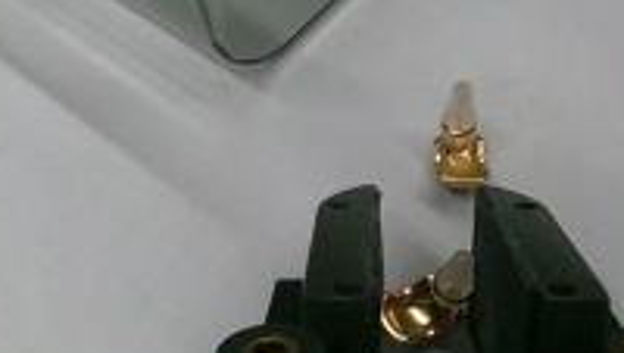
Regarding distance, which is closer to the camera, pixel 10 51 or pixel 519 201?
pixel 519 201

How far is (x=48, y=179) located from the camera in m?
0.132

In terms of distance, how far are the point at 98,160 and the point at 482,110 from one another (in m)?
0.074

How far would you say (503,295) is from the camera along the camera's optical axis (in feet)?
0.256

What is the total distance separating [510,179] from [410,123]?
0.072 ft

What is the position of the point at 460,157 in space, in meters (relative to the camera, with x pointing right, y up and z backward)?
(0.027, 0.003, -0.121)

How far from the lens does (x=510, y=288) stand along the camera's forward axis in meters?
0.076

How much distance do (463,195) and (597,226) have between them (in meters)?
0.024

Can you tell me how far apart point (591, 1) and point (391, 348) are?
90 mm

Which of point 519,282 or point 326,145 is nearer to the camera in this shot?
point 519,282

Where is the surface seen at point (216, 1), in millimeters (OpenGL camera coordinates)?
(-16, 29, -118)

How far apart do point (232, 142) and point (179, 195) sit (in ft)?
0.048

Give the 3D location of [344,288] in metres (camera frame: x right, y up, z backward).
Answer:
(0.004, -0.012, -0.074)

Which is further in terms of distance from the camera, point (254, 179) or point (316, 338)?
point (254, 179)

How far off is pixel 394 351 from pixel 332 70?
2.50 inches

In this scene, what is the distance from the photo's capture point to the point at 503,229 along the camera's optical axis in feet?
0.269

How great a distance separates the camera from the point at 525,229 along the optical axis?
0.082 meters

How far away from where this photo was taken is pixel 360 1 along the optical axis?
148mm

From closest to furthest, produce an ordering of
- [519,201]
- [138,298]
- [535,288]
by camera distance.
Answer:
[535,288] → [519,201] → [138,298]

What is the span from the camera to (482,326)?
90 mm

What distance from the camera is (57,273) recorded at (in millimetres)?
122

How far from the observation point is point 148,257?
12.1 centimetres

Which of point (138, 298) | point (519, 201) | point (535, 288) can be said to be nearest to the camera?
point (535, 288)
